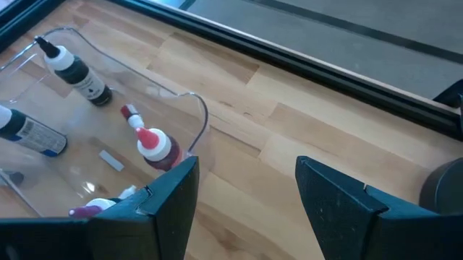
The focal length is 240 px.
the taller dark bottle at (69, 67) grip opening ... 34 millimetres
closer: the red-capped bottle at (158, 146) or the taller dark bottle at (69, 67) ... the red-capped bottle
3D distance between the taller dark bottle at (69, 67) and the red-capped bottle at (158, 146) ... 192 millimetres
